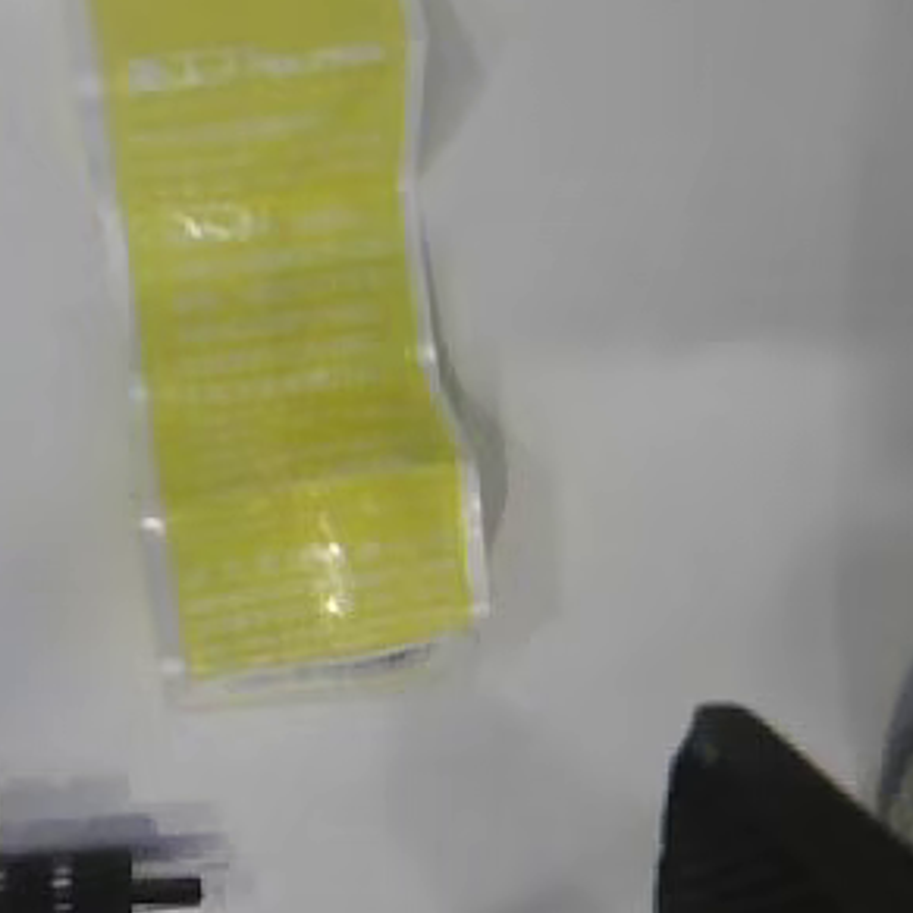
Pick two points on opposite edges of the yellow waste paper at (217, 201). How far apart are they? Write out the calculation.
True size ≈ 3.5 cm
Endpoints: (116, 214), (405, 179)
Size in pixels = √((405 − 116)² + (214 − 179)²) = 291 px
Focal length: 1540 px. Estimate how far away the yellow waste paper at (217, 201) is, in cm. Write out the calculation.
Depth = focal length × true size / size in pixels = 1540 × 3.5 / 291 = 18.5 cm
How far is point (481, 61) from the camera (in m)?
0.19
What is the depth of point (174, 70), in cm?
16.9
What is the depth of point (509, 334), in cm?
19.4
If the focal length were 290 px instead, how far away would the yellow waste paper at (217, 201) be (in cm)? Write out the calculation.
Depth = focal length × true size / size in pixels = 290 × 3.5 / 291 = 3.5 cm
